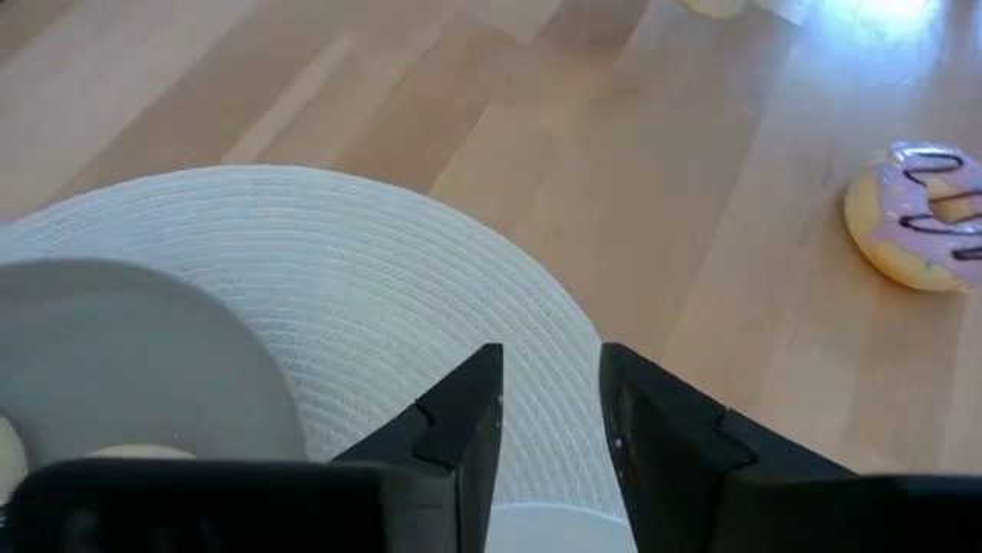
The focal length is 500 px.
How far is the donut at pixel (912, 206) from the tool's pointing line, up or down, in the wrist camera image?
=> Up: 3 millimeters.
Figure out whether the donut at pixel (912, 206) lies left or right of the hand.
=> Right.
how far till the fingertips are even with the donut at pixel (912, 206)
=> 164 millimeters.
